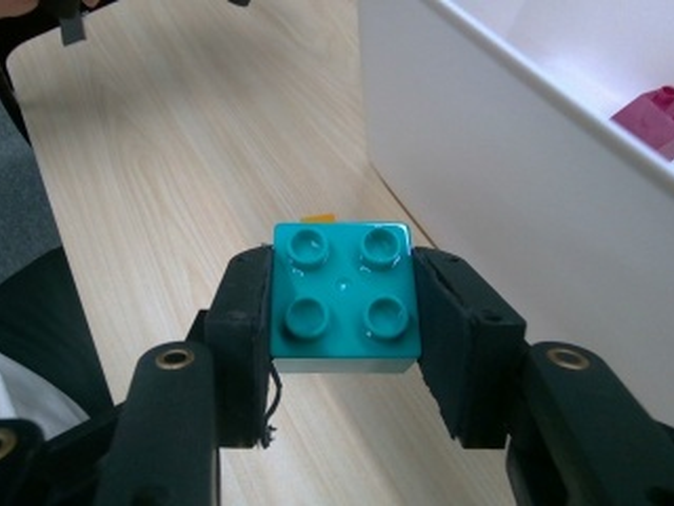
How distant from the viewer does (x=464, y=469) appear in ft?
0.695

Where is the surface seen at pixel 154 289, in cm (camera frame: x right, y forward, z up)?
(-11.0, 26.8, -2.2)

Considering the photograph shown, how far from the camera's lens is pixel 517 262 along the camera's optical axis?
187 mm

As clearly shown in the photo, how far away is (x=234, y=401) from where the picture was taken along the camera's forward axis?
0.074 meters

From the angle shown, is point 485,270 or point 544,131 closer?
point 544,131

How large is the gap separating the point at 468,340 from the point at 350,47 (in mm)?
334

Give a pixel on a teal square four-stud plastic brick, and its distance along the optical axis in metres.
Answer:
(342, 296), 0.101 metres

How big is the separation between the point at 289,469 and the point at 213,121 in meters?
0.242

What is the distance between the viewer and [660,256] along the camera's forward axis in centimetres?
12.0

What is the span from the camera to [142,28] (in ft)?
1.306

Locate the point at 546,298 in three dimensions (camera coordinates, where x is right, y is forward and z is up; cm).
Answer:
(8.0, 18.2, -1.7)

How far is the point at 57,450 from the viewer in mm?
58

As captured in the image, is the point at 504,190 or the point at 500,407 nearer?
the point at 500,407

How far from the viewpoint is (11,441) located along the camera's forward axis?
0.177ft

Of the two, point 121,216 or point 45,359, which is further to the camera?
point 45,359

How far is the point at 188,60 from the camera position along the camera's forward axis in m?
0.371

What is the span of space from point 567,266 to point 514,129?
50 mm

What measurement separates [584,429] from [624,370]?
128 mm
